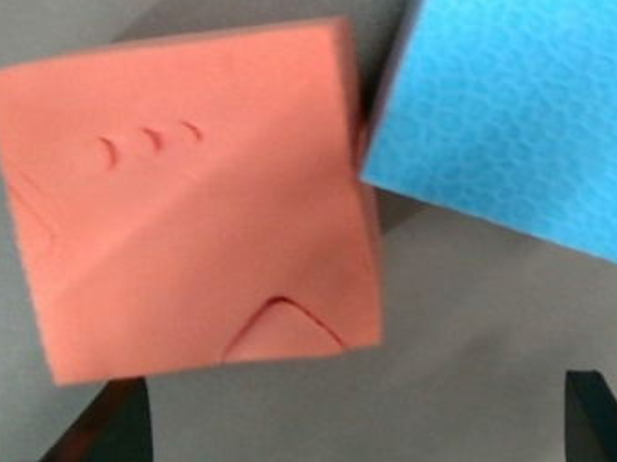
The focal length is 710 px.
### Which horizontal side of the orange block @ (x=195, y=226) does the robot's hand occupy in the photo?
Right

### Find the orange block @ (x=195, y=226) in the image. Is the light blue block @ (x=585, y=46) to the right or left of it?
Right

### To get to the orange block @ (x=195, y=226), does the light blue block @ (x=585, y=46) need to travel up or down in the frame?
Down

